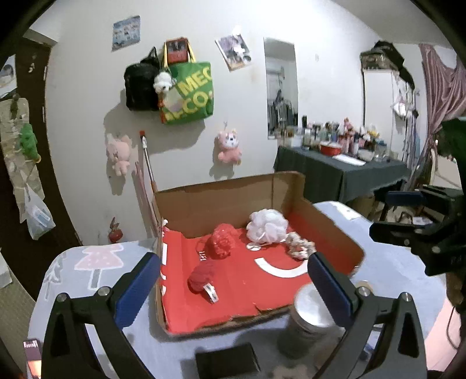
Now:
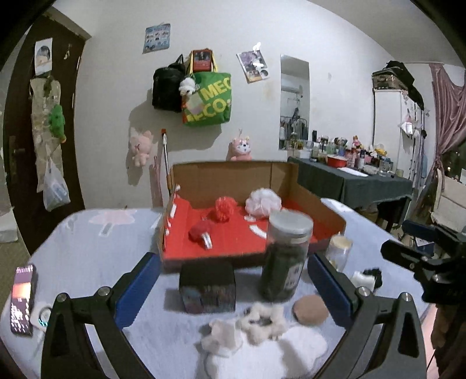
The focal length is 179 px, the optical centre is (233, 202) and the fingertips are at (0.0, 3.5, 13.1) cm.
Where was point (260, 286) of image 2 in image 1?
[279, 343]
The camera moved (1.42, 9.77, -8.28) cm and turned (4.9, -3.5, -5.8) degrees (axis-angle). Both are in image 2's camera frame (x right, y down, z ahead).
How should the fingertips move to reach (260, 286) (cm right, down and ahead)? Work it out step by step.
Match in image 1: (279, 343)
Lens distortion: too large to triangulate
Depth by eye ~ 25.0 cm
Right of the camera ~ 4.1 cm
Down from the camera ~ 12.8 cm
Offset = (right, down, depth) - fingertips = (4.1, 12.8, 25.0) - (0.0, 3.5, 13.1) = (4.1, 9.3, 11.9) cm
Between the fingers? no
